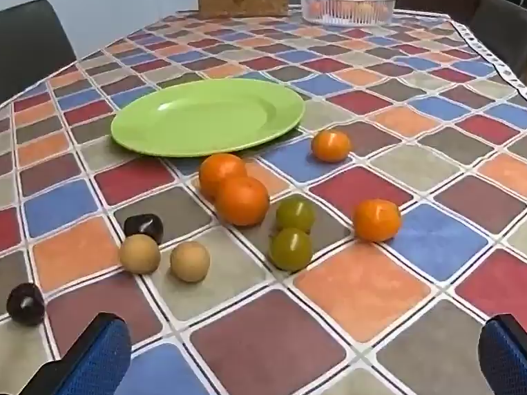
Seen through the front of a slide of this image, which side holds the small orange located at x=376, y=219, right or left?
Right
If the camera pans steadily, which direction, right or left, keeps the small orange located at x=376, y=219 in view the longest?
Right
